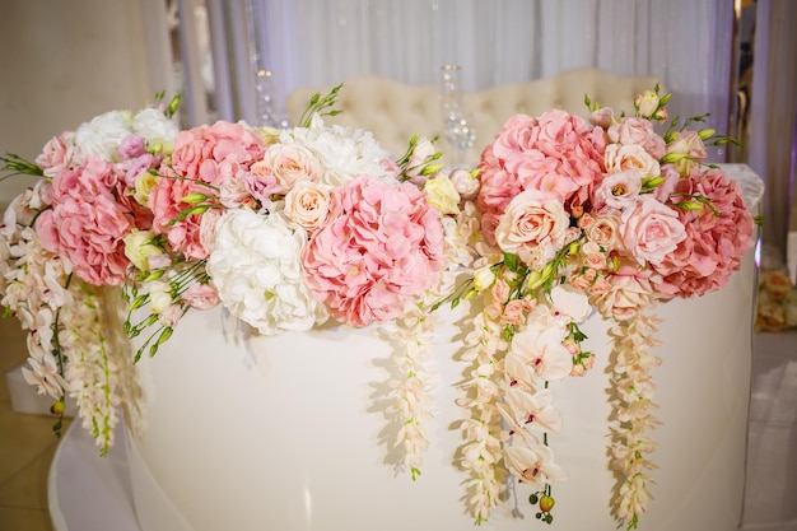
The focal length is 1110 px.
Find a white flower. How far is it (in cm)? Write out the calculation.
Pixel: (262, 273)
Edges: (228, 210), (296, 330)
Size in the image = √((296 - 228)² + (330 - 210)²) = 138 px
Real size ≈ 16.7 cm
Distance from the camera = focal length × real size / size in the image = 1110 × 16.7 / 138 = 134.3 cm
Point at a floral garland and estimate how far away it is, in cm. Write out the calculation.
Pixel: (573, 264)
Edges: (481, 520), (649, 92)
Size in the image = √((649 - 481)² + (520 - 92)²) = 460 px
Real size ≈ 58.0 cm
Distance from the camera = focal length × real size / size in the image = 1110 × 58.0 / 460 = 140.0 cm
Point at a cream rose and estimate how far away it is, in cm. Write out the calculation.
Pixel: (532, 227)
Edges: (520, 257), (548, 194)
Size in the image = √((548 - 520)² + (257 - 194)²) = 69 px
Real size ≈ 8.4 cm
Distance from the camera = focal length × real size / size in the image = 1110 × 8.4 / 69 = 135.1 cm
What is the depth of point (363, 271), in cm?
132.7
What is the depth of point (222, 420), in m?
1.569
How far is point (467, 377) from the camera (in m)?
1.481
